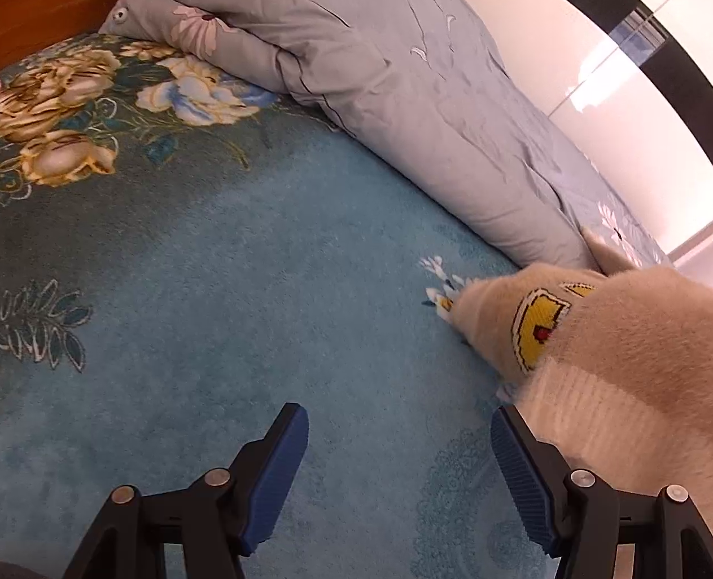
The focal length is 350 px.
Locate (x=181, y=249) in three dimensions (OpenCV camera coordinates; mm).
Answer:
(-129, -31, 233)

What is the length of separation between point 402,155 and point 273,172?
0.145 metres

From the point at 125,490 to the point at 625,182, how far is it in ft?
5.857

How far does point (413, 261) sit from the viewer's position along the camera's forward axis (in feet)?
1.064

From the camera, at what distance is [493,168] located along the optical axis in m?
0.433

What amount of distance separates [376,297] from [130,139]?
0.947 feet

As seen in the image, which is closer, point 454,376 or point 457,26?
point 454,376

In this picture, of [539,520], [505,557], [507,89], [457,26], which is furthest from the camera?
[507,89]

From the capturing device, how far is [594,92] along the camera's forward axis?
3.442 feet

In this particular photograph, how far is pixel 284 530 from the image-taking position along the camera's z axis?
6.30 inches

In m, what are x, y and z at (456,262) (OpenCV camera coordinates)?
(0.104, -0.029, 0.352)

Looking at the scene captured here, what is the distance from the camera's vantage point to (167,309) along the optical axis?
0.206m

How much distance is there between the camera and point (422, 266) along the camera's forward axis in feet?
1.071

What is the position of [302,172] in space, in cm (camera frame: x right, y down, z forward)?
(-5.5, -11.6, 33.0)

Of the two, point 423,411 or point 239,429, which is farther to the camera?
point 423,411

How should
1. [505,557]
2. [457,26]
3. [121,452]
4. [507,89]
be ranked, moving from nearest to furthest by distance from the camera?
[121,452], [505,557], [457,26], [507,89]

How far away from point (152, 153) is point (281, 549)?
33.2 cm

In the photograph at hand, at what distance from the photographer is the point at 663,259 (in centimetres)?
87.7

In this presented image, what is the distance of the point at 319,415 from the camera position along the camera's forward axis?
209mm

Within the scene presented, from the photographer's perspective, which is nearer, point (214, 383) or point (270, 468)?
point (270, 468)

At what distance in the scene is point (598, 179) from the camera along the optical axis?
0.886 meters

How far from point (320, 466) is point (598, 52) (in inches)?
66.14

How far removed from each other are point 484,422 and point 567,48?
1562 mm
